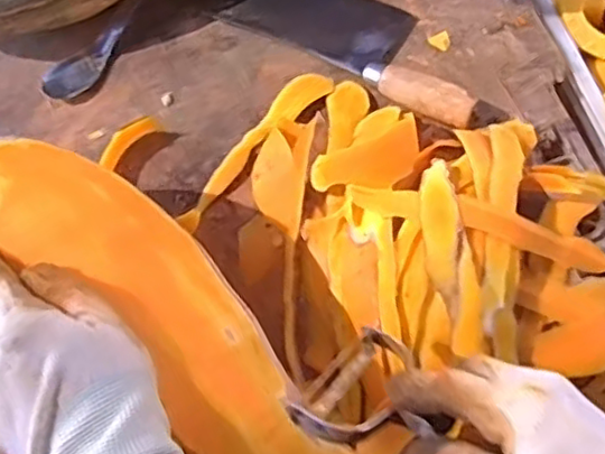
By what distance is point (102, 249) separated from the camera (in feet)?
1.384

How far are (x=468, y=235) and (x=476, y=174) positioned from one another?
0.050 meters

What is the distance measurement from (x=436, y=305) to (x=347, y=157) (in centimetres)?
12.7

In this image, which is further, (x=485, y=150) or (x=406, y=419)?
(x=485, y=150)

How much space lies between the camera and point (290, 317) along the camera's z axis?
526mm

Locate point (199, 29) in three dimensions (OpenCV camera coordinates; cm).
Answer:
(-8.9, -17.4, 62.3)

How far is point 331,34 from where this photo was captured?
1.982ft

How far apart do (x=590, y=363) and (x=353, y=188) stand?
0.666 feet

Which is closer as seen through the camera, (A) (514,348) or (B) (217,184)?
(A) (514,348)

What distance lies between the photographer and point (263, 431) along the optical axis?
0.414 meters

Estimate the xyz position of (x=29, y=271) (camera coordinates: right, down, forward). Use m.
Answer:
(-0.142, 0.022, 0.394)

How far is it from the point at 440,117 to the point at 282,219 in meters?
0.146

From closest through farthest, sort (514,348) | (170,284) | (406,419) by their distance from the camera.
(406,419) < (170,284) < (514,348)

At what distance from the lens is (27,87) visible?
2.028 ft

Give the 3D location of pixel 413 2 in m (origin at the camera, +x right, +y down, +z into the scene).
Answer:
(0.099, -0.199, 0.615)

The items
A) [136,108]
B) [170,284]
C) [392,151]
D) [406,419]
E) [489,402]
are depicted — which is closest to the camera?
[489,402]

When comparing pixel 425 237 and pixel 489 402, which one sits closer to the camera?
pixel 489 402

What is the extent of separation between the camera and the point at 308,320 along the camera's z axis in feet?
1.740

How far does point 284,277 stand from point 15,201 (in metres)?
0.194

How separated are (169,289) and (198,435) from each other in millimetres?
81

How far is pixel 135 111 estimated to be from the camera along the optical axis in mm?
602

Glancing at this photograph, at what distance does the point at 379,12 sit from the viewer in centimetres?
60.9

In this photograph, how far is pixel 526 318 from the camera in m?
0.505
